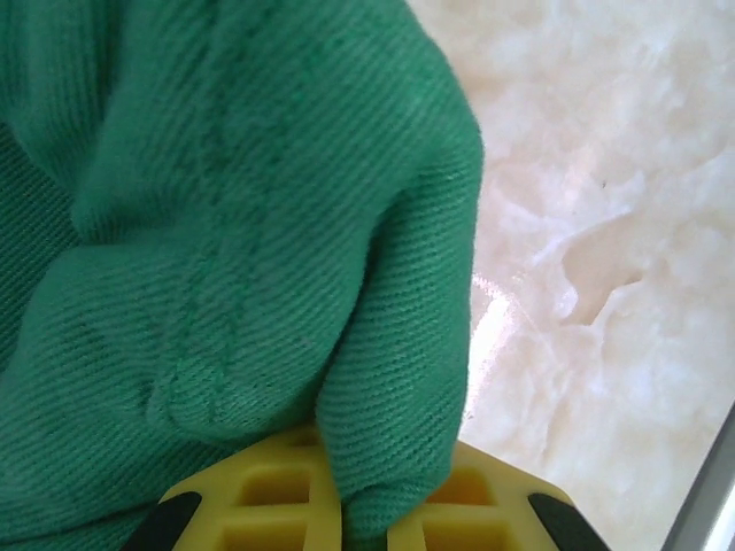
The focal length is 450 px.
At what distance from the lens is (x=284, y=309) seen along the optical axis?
6.4cm

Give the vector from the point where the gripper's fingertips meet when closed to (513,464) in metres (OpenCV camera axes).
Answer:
(0.048, 0.024, 0.047)

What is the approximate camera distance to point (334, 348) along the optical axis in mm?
68

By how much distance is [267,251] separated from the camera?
0.062 metres

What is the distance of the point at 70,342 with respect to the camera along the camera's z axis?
0.072 metres

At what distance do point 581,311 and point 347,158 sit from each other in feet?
0.393

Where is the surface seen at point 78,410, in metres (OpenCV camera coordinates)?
(-0.046, 0.022, 0.073)

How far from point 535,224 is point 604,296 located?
0.035m

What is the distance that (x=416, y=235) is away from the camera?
0.209ft

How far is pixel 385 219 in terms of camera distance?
0.064 meters

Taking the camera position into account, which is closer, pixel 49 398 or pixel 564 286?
pixel 49 398

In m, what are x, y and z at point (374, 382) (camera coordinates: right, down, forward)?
(0.002, 0.014, 0.063)

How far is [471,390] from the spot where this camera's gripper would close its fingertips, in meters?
0.056

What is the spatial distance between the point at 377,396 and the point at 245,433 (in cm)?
2.7

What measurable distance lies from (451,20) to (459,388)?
12.4 centimetres

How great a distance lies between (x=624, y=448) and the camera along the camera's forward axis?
0.149 m

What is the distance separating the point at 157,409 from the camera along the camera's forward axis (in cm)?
7.0

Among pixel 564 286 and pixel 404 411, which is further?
pixel 564 286

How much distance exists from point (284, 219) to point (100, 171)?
32mm

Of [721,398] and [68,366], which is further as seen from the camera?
[721,398]

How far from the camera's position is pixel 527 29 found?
14.8 cm

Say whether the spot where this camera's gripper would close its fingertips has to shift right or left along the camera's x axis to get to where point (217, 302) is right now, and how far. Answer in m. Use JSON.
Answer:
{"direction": "left", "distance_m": 0.021}

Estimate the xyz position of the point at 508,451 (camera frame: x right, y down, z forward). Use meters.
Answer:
(0.046, 0.054, 0.140)

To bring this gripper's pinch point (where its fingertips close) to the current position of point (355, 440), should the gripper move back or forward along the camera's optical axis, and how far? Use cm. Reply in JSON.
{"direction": "back", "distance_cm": 3.1}

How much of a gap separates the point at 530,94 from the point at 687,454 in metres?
0.134
